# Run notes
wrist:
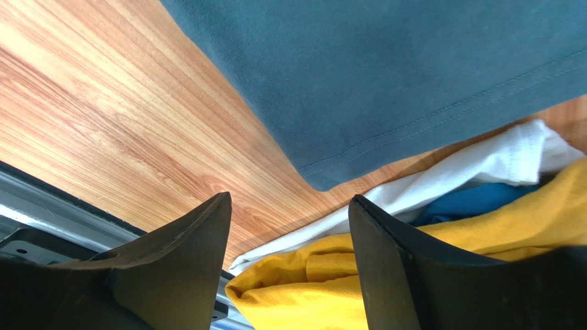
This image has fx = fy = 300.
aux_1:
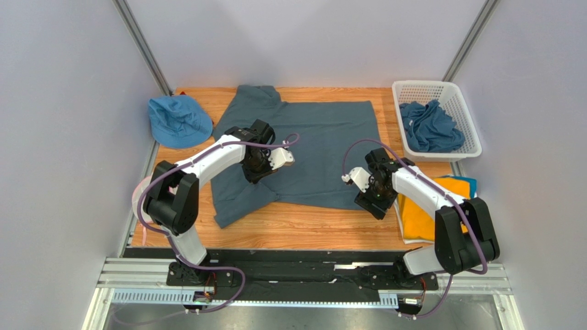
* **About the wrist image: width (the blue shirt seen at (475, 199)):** 15 millimetres
